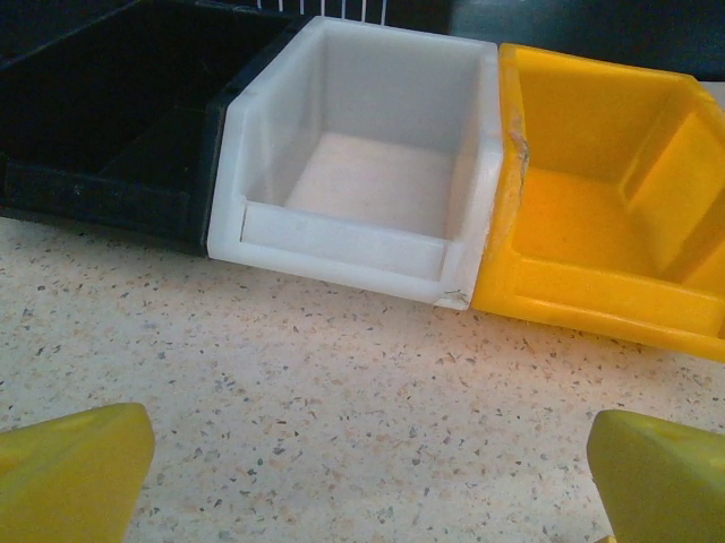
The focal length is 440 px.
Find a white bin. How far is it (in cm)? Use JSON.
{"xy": [360, 157], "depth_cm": 31.1}
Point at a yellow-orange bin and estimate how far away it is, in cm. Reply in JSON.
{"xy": [605, 243], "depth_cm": 26.6}
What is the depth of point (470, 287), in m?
0.188
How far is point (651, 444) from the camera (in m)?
0.074
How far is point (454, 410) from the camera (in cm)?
18.7
